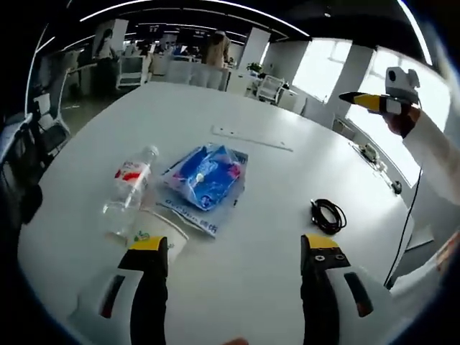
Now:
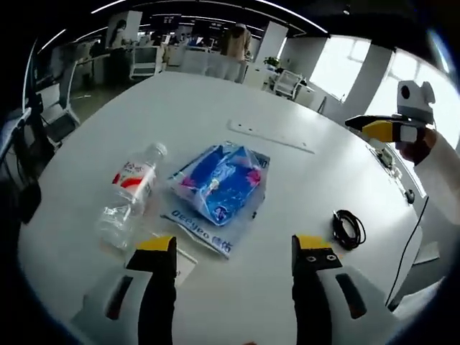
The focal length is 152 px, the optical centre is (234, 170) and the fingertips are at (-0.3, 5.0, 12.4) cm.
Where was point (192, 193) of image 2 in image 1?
[182, 184]
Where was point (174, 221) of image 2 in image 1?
[167, 207]
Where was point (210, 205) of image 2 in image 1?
[197, 194]
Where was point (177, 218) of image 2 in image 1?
[170, 205]
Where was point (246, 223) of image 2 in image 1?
[229, 209]
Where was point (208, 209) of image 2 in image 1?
[195, 196]
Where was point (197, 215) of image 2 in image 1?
[186, 203]
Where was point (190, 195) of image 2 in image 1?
[180, 186]
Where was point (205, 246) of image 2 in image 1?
[194, 227]
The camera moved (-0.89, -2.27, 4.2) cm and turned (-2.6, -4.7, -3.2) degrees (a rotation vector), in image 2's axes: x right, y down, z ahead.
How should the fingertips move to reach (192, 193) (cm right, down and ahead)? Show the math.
In image 1: (182, 184)
Lens distortion: small
With the camera's turn undone = (182, 184) rotated by (2.6, 4.7, 3.2) degrees = (195, 174)
Shift in y = 174 - 193 = -19 px
Pixels from centre = 174 - 170 = 4 px
Depth = (focal length * move down - pixels from centre * move ahead) / shift = (152 * (-2.27) - 4 * 4.2) / (-19) = (-345.04 - 16.8) / (-19) = -361.84 / (-19) = 19.0 cm
Right of the camera ≈ -5.4 cm
Down from the camera ≈ 3.0 cm
Offset = (right, down, depth) - fingertips = (-5.4, 3.0, 19.0) - (-0.3, 5.0, 12.4) = (-5.1, -2.0, 6.6) cm
Would the fingertips close on that exact spot? no
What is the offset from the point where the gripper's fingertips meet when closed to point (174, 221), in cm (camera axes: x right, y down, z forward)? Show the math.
In image 1: (167, 207)
Lens distortion: small
With the camera's turn undone = (167, 207) rotated by (2.6, 4.7, 3.2) degrees = (180, 195)
Shift in y = 195 - 221 = -26 px
Pixels from centre = 195 - 170 = 25 px
Depth = (focal length * move down - pixels from centre * move ahead) / shift = (152 * (-2.27) - 25 * 4.2) / (-26) = (-345.04 - 105) / (-26) = -450.04 / (-26) = 17.3 cm
Right of the camera ≈ -7.6 cm
Down from the camera ≈ 6.3 cm
Offset = (right, down, depth) - fingertips = (-7.6, 6.3, 17.3) - (-0.3, 5.0, 12.4) = (-7.3, 1.3, 4.9) cm
Would the fingertips close on that exact spot? no
